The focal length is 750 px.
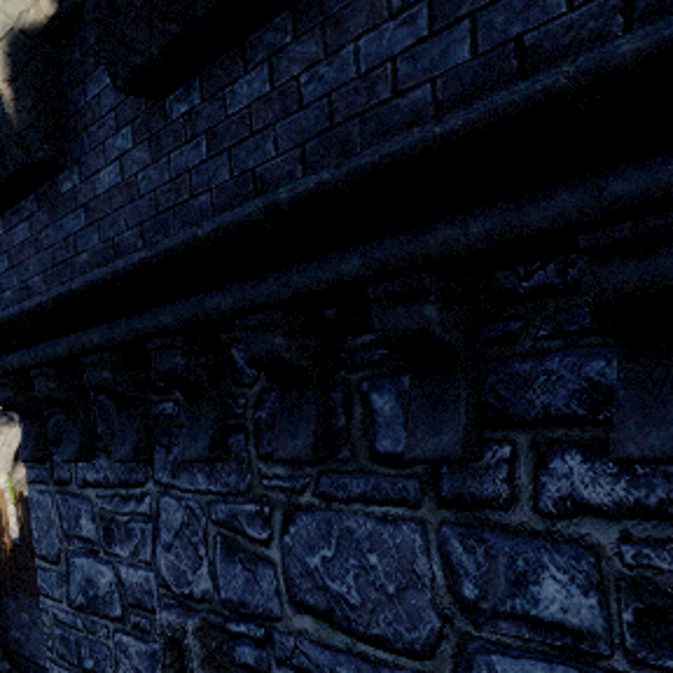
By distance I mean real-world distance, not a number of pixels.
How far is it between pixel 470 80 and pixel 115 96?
2.71 m

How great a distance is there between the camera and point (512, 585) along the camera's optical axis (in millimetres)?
3410

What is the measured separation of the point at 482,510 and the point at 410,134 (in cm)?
167

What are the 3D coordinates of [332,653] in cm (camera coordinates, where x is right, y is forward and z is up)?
(-2, 422, -190)

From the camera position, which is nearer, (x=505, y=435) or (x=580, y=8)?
(x=580, y=8)

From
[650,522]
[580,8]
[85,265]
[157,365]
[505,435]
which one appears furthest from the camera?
[85,265]

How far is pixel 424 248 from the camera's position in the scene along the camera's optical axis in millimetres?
3309

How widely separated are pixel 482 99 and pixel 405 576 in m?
2.25

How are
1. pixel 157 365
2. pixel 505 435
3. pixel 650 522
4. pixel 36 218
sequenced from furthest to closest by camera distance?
pixel 36 218
pixel 157 365
pixel 505 435
pixel 650 522

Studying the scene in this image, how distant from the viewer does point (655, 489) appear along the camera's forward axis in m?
3.00

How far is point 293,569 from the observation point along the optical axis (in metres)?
4.49

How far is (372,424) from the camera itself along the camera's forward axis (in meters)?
4.05

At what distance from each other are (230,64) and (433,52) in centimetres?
132

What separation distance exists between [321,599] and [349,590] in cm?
26

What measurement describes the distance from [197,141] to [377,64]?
131cm

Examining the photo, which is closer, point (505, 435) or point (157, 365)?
point (505, 435)

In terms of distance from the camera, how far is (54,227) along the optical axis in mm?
5685

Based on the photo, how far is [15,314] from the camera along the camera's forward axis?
615cm

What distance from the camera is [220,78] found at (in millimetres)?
4203

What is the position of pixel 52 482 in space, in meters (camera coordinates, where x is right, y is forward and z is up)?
(-2.83, 7.04, -1.45)

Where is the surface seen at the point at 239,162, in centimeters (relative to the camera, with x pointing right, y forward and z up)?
(-52, 409, 84)

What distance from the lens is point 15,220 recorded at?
6.22 meters
